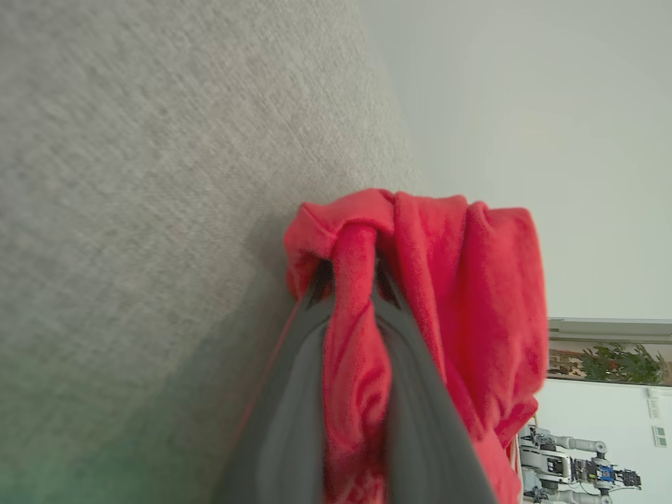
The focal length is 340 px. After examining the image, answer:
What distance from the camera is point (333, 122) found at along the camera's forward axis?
0.468ft

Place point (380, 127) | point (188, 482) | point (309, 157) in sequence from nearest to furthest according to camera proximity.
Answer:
point (188, 482)
point (309, 157)
point (380, 127)

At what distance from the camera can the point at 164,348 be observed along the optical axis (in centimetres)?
8.2

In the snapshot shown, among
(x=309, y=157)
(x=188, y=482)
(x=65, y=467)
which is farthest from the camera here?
(x=309, y=157)

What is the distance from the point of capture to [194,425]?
0.088m

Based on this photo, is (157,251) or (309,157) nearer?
(157,251)

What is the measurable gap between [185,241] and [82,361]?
0.109 ft

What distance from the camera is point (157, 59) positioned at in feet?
0.266

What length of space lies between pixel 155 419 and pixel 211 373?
16 millimetres

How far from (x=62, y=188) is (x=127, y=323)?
30mm

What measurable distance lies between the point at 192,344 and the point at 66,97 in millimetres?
61

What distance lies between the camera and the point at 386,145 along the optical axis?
19.1 cm

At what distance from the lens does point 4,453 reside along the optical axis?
5.9 cm

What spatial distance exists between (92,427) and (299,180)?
89 mm

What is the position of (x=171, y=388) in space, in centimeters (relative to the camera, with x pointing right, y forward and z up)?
(-3.9, 8.4, -3.3)

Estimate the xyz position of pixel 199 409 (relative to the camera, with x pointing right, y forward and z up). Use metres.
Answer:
(-0.035, 0.089, -0.040)

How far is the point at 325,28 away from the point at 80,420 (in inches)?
6.17

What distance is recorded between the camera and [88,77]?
0.069 m

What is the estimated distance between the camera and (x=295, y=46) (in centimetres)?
12.4

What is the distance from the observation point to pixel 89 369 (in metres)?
0.070

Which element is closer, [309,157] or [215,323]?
[215,323]

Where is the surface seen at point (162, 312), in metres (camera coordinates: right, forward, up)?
(-0.041, 0.082, -0.014)

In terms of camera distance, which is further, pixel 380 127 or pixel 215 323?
pixel 380 127
